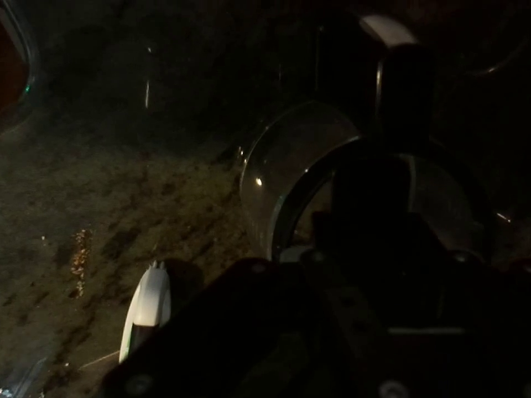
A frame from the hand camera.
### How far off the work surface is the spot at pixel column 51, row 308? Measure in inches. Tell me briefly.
Its height is 0.0 inches.

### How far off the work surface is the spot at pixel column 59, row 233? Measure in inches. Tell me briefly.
Its height is 0.0 inches.

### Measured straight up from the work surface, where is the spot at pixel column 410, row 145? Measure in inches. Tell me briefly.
It's 6.3 inches up.

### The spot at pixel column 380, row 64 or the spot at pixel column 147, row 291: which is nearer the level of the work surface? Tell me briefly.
It's the spot at pixel column 147, row 291.

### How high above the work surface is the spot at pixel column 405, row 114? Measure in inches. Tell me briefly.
Its height is 6.3 inches.

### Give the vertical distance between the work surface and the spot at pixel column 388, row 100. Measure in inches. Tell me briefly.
It's 6.2 inches up.

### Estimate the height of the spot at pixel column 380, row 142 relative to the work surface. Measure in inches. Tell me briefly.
It's 6.2 inches up.

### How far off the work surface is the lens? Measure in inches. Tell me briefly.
The camera is at 13.9 inches.

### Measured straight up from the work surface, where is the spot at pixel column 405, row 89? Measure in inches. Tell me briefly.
It's 6.2 inches up.

